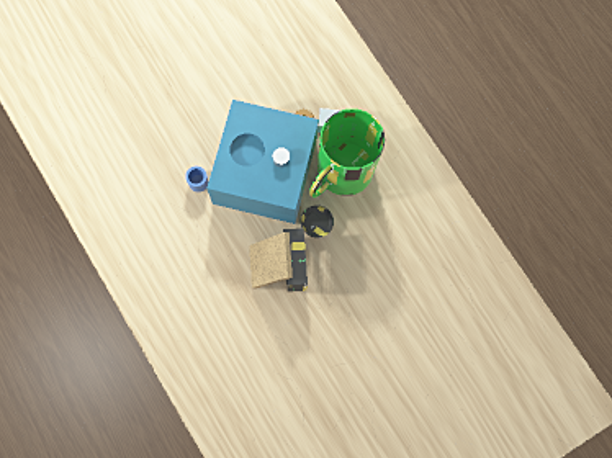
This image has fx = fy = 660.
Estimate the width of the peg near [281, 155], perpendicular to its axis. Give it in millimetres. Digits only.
26
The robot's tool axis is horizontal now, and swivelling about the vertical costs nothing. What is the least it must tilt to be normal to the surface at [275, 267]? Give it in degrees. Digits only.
41
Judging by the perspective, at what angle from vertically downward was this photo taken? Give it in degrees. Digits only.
16
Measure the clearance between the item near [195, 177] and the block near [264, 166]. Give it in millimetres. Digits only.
15
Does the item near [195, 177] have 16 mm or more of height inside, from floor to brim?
yes
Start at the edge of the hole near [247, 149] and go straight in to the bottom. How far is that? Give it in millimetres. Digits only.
12
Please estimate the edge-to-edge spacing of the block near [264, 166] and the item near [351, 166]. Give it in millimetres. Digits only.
11
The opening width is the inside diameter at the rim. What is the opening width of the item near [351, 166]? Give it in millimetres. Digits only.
92
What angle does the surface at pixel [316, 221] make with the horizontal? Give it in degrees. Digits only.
2
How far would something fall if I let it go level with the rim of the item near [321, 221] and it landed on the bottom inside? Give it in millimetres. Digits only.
11
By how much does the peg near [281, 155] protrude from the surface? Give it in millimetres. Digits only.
14
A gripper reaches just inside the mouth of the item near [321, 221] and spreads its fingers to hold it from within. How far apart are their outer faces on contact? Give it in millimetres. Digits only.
51
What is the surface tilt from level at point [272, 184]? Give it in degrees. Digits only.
0
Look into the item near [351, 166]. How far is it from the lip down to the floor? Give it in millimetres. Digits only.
120
